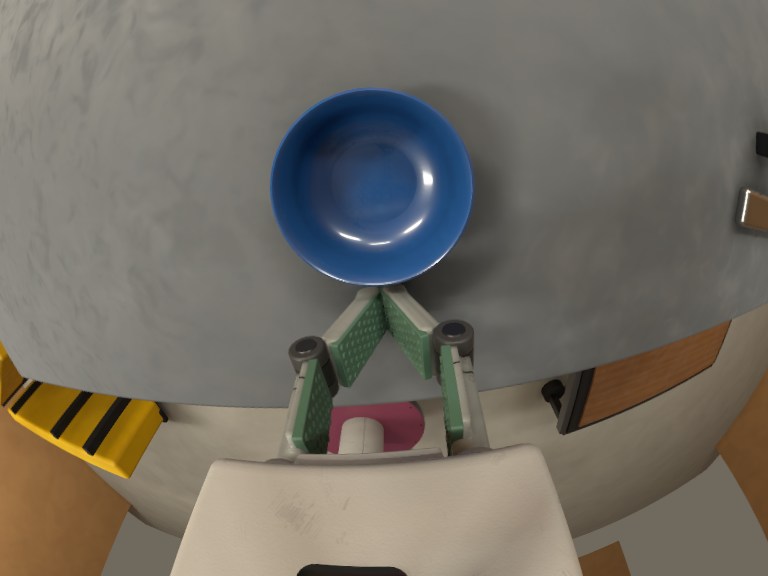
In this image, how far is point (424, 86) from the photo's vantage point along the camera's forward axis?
4.72 inches

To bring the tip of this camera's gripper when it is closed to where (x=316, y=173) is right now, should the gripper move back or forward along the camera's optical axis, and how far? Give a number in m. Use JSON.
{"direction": "back", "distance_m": 0.027}

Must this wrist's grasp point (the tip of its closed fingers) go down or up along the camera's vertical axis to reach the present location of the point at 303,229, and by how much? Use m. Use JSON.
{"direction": "up", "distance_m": 0.039}

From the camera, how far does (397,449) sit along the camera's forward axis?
3.756 ft

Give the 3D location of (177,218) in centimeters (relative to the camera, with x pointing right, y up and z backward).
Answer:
(-12.1, 4.1, -14.8)

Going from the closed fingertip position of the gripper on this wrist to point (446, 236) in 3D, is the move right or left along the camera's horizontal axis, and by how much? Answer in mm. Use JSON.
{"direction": "right", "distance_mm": 26}

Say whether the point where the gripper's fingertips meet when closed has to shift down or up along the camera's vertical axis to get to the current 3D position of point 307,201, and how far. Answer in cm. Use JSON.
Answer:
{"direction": "up", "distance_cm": 5.2}

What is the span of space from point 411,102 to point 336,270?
0.074 m

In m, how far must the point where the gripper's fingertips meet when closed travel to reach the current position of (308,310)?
0.047

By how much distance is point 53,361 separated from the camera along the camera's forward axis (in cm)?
22.2

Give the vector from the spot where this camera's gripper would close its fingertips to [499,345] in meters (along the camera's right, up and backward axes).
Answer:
(0.074, -0.024, -0.027)

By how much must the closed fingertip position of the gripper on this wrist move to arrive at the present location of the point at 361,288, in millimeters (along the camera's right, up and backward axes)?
(-12, 13, -10)

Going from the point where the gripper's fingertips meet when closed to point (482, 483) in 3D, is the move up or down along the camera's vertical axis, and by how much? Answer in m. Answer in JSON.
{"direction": "down", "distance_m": 0.023}

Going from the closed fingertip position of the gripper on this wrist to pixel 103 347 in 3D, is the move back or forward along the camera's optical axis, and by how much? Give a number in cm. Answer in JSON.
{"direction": "forward", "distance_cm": 4.2}

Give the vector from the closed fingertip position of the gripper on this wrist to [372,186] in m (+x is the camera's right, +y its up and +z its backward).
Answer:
(-0.005, 0.060, 0.022)

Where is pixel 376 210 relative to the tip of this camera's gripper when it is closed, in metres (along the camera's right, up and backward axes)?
(-0.004, 0.049, 0.017)

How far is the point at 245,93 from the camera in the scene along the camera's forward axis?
119mm

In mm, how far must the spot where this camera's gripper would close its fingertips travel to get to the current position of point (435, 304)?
32

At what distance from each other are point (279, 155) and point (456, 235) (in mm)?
76

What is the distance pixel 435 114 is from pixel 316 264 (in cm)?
7.6
